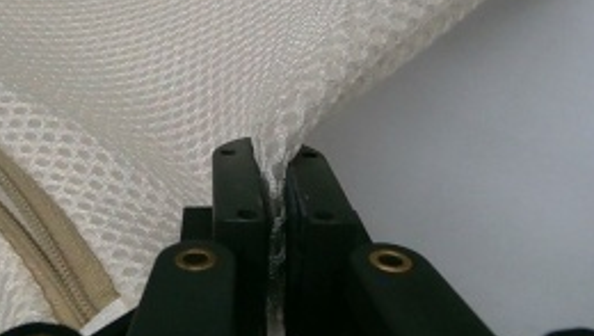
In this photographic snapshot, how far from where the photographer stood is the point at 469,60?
0.187m

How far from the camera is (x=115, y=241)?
0.089 metres

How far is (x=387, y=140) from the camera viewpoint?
17.1 cm

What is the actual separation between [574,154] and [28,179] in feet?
0.510

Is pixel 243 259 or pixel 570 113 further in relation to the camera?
pixel 570 113

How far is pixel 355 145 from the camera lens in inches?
6.69

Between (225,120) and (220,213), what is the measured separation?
0.216ft

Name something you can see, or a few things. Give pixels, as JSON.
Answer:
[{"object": "mesh", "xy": [135, 28]}]

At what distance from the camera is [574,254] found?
149 millimetres

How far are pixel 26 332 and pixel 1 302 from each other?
47 mm

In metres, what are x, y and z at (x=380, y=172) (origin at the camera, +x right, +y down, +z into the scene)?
(0.026, 0.001, 0.165)

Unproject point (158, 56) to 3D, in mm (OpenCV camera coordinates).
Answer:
(-46, -37, 160)

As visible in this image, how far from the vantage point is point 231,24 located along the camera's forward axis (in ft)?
0.549

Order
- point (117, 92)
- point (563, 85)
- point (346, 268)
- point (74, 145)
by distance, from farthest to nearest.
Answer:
point (563, 85) → point (117, 92) → point (74, 145) → point (346, 268)

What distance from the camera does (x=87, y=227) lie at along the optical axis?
0.089m

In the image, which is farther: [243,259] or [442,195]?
[442,195]

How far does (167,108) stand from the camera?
143 mm

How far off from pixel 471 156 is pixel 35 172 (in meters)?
0.129
